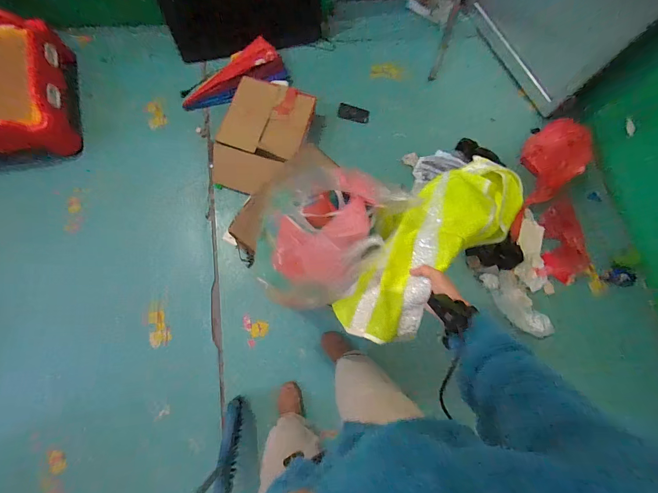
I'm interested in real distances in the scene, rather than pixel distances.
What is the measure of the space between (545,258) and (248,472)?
1.469 meters

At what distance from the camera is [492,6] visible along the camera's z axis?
4.944 ft

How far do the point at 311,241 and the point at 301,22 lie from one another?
1.308 meters

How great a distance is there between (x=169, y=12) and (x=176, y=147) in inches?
21.21

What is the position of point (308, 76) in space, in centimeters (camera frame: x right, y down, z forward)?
(-10.2, -82.0, 148.8)

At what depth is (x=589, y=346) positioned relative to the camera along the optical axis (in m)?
1.338

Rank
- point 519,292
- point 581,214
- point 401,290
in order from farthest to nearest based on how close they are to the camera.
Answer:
1. point 581,214
2. point 519,292
3. point 401,290

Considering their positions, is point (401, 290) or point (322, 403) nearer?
point (401, 290)

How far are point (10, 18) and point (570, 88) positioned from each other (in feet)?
7.417

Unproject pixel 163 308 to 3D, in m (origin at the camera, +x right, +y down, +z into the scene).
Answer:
(-0.693, 0.259, 1.287)

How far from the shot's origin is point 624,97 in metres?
1.261

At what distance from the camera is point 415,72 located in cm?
149.9

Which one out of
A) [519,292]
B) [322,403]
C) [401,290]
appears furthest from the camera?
[519,292]

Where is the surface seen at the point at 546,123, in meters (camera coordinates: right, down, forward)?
(1.052, -0.598, 1.499)

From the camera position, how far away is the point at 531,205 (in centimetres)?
138.6

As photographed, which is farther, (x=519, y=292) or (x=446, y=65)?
(x=446, y=65)

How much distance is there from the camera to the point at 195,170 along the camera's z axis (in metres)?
1.481

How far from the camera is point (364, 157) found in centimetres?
161.8

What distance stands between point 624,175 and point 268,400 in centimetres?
173.0

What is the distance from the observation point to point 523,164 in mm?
1412

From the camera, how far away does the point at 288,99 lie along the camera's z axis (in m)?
1.326

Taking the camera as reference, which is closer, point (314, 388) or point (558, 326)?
point (314, 388)

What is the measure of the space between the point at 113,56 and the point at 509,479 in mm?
1795
